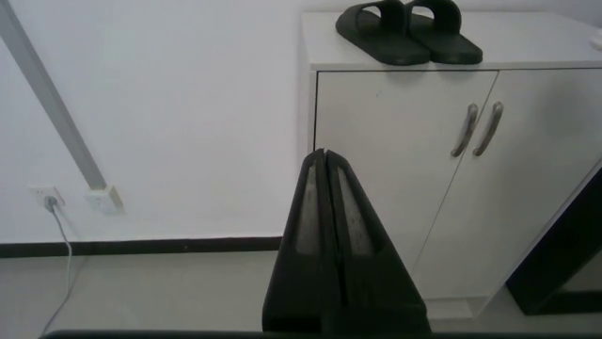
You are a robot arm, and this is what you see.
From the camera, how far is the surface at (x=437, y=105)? roughly 480 mm
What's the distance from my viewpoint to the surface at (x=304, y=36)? roughly 526 mm
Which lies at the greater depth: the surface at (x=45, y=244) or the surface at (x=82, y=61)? the surface at (x=45, y=244)
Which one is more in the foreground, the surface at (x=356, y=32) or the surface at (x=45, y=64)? the surface at (x=356, y=32)
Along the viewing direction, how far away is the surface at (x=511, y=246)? roughly 733 mm
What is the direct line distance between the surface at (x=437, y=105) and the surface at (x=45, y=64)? roughly 861 mm
